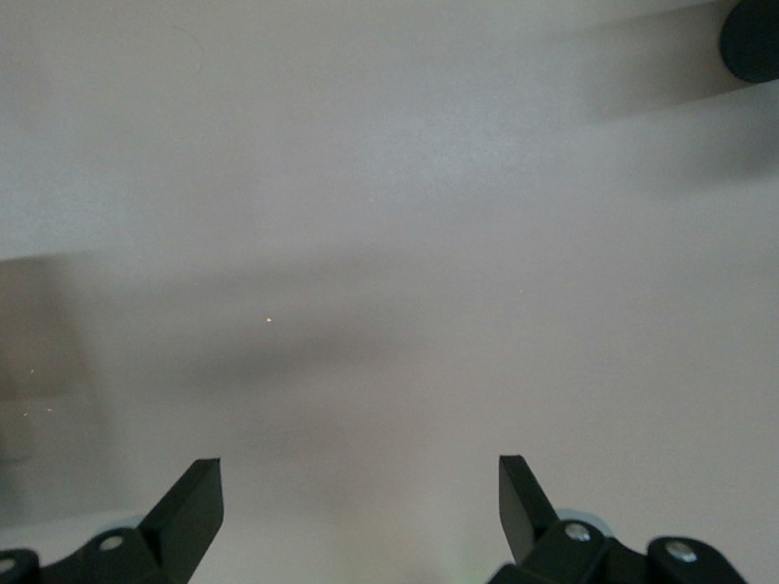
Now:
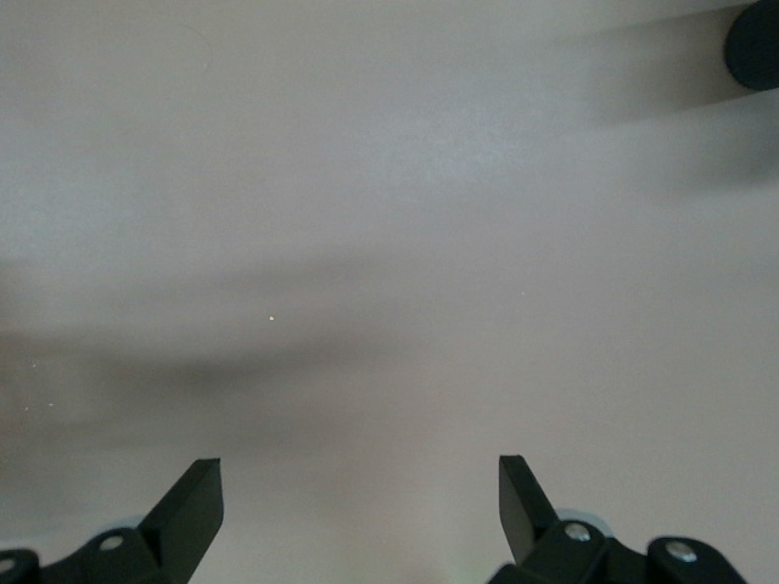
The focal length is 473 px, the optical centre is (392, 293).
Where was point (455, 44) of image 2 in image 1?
[448, 41]
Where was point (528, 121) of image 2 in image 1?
[523, 117]
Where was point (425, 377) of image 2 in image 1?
[423, 377]
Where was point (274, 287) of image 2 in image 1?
[270, 288]
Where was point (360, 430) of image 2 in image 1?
[359, 430]
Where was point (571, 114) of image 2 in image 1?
[566, 110]
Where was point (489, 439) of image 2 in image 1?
[489, 438]
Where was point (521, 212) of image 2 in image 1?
[517, 209]
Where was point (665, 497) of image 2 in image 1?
[666, 493]
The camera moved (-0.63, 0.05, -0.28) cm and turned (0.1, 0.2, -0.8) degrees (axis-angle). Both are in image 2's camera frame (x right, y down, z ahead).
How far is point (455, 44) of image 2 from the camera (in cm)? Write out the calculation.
Match in image 1: (448, 41)
Lens distortion: small
With the camera's turn undone = (448, 41) rotated by (-0.1, -0.2, 0.8) degrees = (450, 43)
Disparity in x = 450 − 455 = -5 px, too small to triangulate
Estimated depth ≈ 52.1 cm
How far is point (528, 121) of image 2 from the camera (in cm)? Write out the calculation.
Match in image 1: (523, 117)
Lens distortion: small
With the camera's turn undone = (523, 117) rotated by (-0.1, -0.2, 0.8) degrees = (524, 120)
Disparity in x = 524 − 528 = -4 px, too small to triangulate
Estimated depth ≈ 53.8 cm
